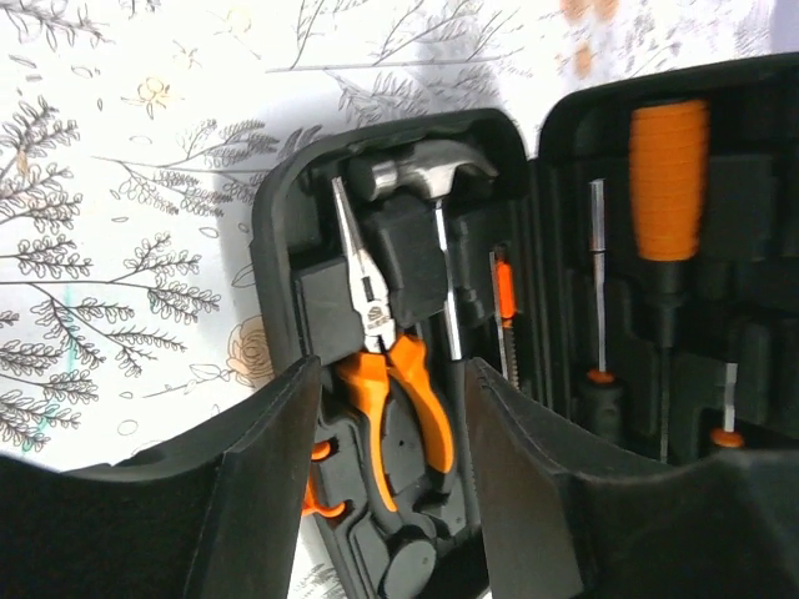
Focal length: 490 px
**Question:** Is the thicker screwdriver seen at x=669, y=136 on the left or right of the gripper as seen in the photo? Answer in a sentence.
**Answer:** With the gripper as reference, the thicker screwdriver seen at x=669, y=136 sits to the right.

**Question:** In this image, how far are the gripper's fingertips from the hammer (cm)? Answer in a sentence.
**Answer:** The distance from the fingertips to the hammer is 9.6 centimetres.

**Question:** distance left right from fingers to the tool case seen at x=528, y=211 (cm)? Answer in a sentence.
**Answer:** The lateral offset of the tool case seen at x=528, y=211 from the gripper fingertips is 6.7 centimetres to the right.

